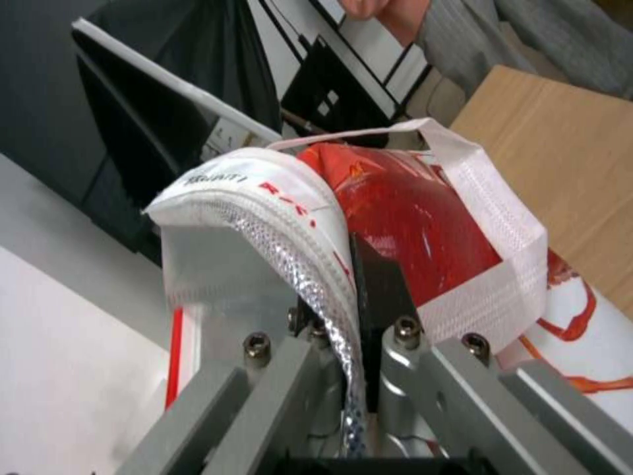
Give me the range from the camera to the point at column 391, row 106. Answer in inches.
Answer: 104.5 in
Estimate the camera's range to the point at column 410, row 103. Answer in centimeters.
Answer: 268.5 cm
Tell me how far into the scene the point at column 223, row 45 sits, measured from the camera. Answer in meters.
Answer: 1.071 m
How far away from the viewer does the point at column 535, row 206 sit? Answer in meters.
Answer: 0.414 m
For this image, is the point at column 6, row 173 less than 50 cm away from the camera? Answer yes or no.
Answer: no
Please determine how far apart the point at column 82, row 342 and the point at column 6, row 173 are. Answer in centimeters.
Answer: 36.4 cm
